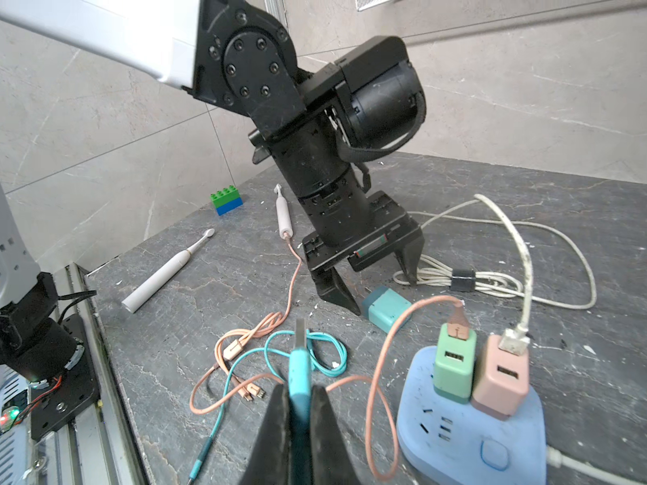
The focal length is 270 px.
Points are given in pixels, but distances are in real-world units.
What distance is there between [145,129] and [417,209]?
2.050 feet

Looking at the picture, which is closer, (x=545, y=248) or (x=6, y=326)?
(x=6, y=326)

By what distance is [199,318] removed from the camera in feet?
1.280

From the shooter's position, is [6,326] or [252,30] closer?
[252,30]

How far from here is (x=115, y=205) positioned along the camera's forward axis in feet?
1.989

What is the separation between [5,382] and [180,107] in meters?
0.587

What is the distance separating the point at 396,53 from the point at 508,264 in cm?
30.3

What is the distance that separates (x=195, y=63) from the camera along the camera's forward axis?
0.169 metres

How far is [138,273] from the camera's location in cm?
50.2

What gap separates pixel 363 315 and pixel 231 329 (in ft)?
0.592

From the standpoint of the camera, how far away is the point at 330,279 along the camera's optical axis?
0.267 meters

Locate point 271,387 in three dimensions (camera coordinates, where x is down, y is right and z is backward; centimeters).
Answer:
(15.1, -6.0, -29.8)

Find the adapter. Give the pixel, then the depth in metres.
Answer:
[387,308], 0.320 metres

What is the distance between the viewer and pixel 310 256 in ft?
0.894

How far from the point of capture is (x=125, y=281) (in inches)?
19.29

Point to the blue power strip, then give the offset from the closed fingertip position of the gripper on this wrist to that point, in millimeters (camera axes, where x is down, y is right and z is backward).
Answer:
[474,429], offset (83, 122, -124)

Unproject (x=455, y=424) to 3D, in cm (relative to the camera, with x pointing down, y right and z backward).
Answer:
(13.4, 10.3, -22.3)

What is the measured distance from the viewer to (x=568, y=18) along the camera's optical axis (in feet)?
1.425

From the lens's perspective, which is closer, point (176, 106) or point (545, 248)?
point (545, 248)
